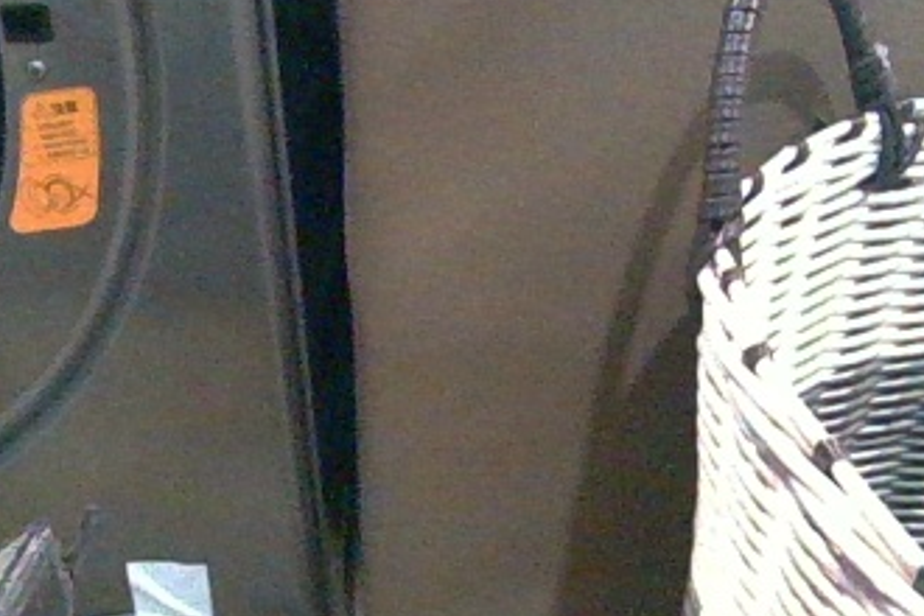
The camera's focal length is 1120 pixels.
Q: What is the projected distance from the fingertips to the basket handle along the approach direction?
A: The basket handle: 31.9 centimetres.
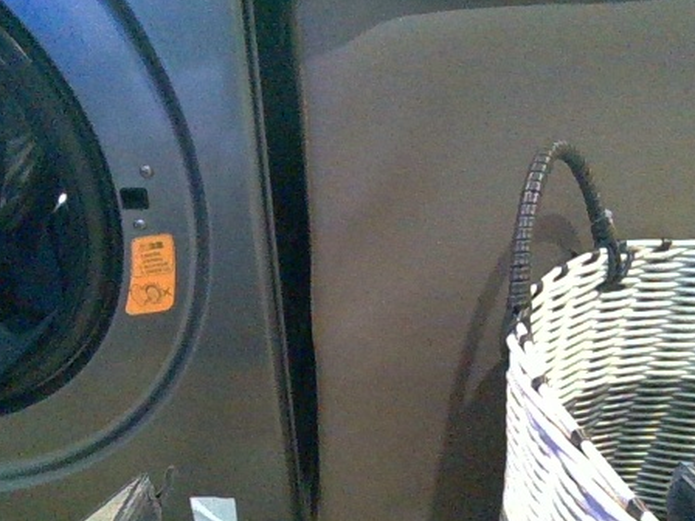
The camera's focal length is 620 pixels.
Q: What is the projected distance from the fingertips to the basket handle along the approach direction?
A: The basket handle: 31.9 centimetres.
